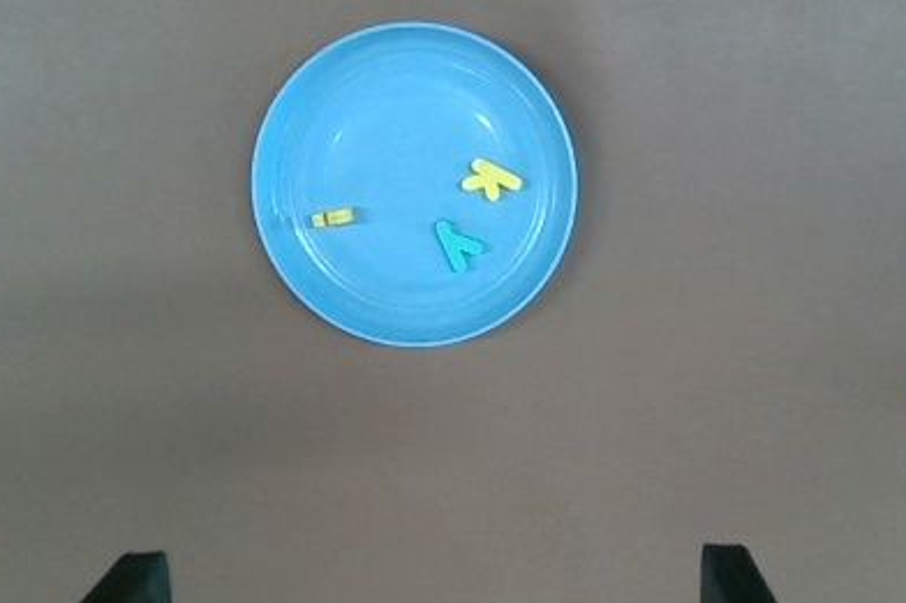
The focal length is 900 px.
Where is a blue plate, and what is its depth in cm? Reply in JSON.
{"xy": [400, 250], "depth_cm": 56.7}
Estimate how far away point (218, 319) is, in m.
0.576
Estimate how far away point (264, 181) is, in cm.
54.4
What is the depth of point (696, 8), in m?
0.555
